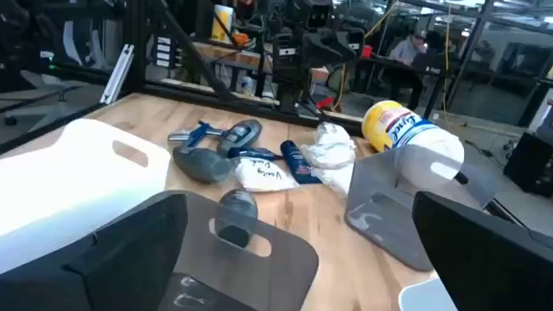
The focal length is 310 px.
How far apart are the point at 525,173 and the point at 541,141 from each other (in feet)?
1.18

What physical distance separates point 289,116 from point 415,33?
4.54m

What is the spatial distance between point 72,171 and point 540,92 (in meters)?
5.82

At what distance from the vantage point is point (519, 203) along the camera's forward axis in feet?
9.27

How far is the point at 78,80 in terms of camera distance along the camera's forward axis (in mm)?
740

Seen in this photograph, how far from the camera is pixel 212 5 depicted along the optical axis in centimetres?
182.8

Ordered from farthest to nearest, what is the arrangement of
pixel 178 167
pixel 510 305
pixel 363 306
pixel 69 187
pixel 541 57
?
pixel 541 57 → pixel 178 167 → pixel 69 187 → pixel 363 306 → pixel 510 305

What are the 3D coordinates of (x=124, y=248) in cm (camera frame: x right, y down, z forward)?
(-3.4, 2.1, 7.0)

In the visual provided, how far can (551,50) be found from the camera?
4.09m

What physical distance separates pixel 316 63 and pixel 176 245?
1.652ft

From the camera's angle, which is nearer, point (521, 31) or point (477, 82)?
point (521, 31)

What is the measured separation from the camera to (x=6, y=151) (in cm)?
40.6

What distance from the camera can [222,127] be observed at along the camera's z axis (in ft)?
2.12

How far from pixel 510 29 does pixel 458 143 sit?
4982mm

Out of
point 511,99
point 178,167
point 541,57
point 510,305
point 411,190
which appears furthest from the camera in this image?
point 511,99

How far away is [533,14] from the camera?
4.07m

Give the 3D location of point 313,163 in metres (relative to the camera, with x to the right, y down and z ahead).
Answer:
(0.066, 0.014, 0.559)

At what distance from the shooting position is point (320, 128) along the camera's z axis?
0.66 meters

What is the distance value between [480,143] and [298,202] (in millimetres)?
4944

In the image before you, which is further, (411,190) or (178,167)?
(411,190)

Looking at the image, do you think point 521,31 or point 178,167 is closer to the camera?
point 178,167

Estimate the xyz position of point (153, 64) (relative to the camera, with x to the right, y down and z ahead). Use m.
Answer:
(-0.301, -0.223, 0.763)

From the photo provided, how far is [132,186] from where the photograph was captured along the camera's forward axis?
27.5 cm
